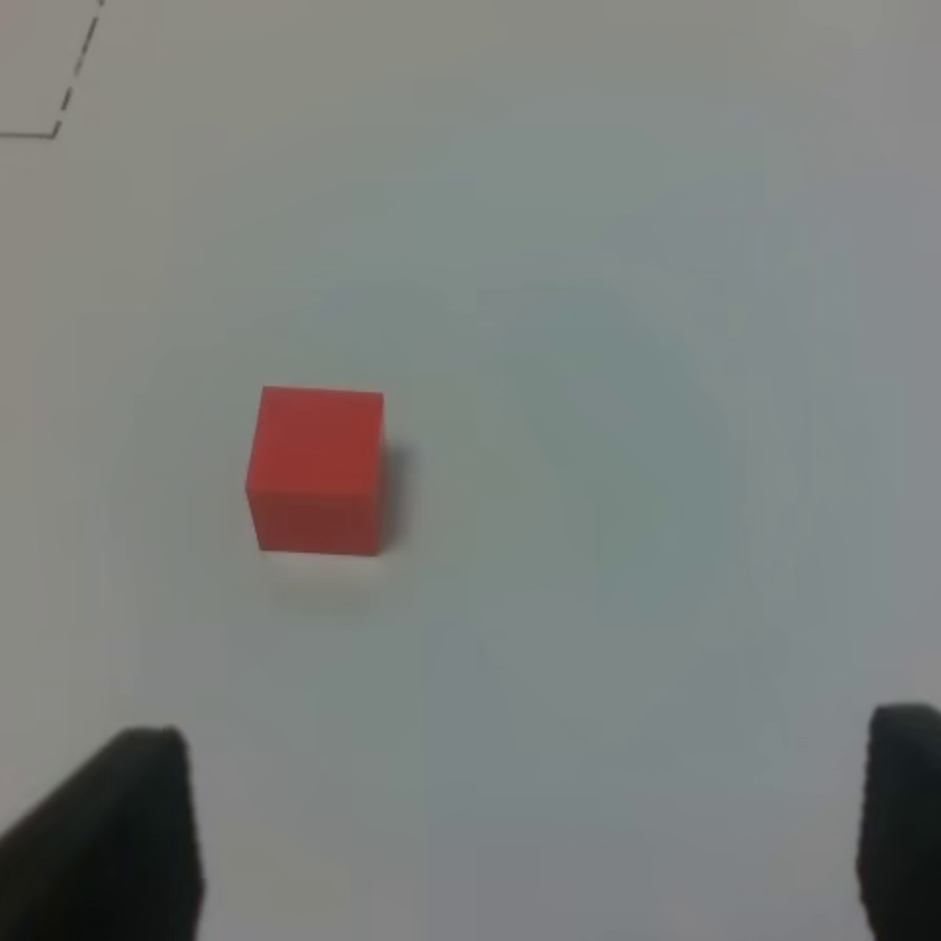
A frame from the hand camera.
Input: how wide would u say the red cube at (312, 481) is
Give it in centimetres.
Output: 4.2
